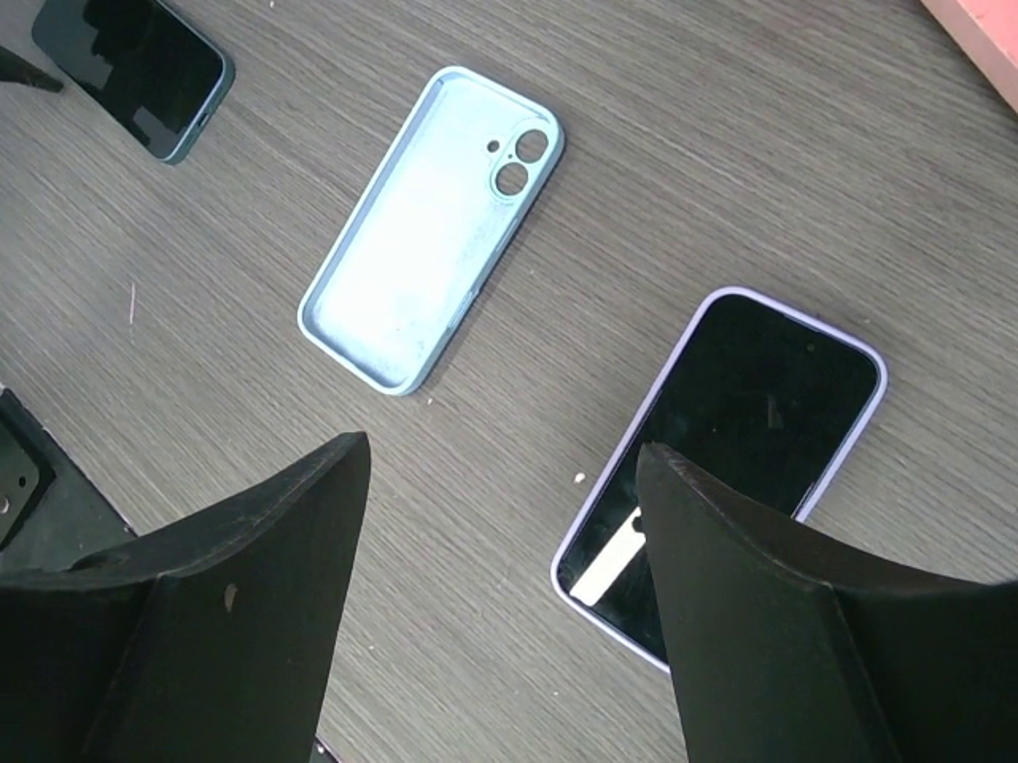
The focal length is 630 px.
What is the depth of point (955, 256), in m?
0.235
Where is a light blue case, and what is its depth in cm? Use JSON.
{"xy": [430, 229], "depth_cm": 30.0}
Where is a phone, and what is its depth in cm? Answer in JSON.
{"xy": [765, 396], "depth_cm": 24.2}
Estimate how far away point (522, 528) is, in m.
0.282
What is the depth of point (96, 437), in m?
0.364
